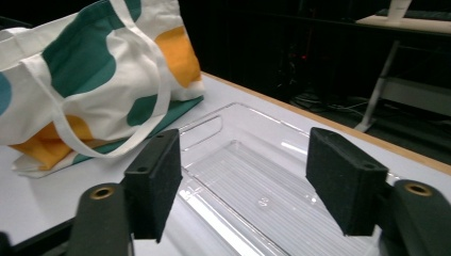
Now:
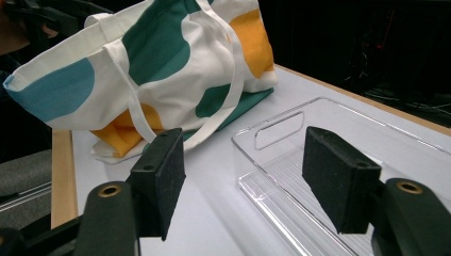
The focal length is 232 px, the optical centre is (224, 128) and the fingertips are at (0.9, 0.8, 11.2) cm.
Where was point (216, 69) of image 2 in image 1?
[143, 81]
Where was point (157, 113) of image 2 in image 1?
[86, 124]
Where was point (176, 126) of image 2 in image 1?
[106, 135]
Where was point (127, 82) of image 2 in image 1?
[49, 95]
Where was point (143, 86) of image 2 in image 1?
[68, 98]
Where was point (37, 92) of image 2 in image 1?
out of view
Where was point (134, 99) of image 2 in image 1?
[58, 112]
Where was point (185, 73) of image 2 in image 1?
[112, 84]
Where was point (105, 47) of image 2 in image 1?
[22, 62]
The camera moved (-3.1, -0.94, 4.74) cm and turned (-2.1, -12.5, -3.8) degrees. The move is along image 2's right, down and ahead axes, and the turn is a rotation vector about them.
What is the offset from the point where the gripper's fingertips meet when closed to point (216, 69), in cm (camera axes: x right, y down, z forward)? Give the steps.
In image 1: (143, 81)
Lens distortion: small
Without the rotation = (143, 81) rotated by (2.1, 12.5, 3.8) degrees = (199, 71)
Disparity in x = 199 − 216 = -17 px
Pixels from centre = 199 − 224 = -25 px
Depth = (focal length × move right − pixels from centre × move ahead) / disparity = (232 × (-3.1) − (-25) × 4.74) / (-17) = (-719.2 − (-118.5)) / (-17) = -600.7 / (-17) = 35.3 cm
Right of the camera = (x − centre x) × depth / focal length = (216 − 224) × 35.3 / 232 = -1.2 cm
Down from the camera = (y − centre y) × depth / focal length = (69 − 128) × 35.3 / 232 = -9.0 cm
From the fingertips = (right, down, depth) − fingertips = (-1.2, -9.0, 35.3) − (0.9, 0.8, 11.2) = (-2.1, -9.8, 24.1) cm
Is that point where the fingertips would close? no
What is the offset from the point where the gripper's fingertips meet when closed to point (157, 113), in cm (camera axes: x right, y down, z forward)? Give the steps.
In image 1: (86, 124)
Lens distortion: small
Without the rotation = (86, 124) rotated by (2.1, 12.5, 3.8) degrees = (148, 110)
Disparity in x = 148 − 157 = -9 px, too small to triangulate
Depth ≈ 34.8 cm
Right of the camera = (x − centre x) × depth / focal length = (157 − 224) × 34.8 / 232 = -10.0 cm
Down from the camera = (y − centre y) × depth / focal length = (113 − 128) × 34.8 / 232 = -2.2 cm
From the fingertips = (right, down, depth) − fingertips = (-10.0, -2.2, 34.8) − (0.9, 0.8, 11.2) = (-10.9, -3.0, 23.6) cm
Is that point where the fingertips would close? no
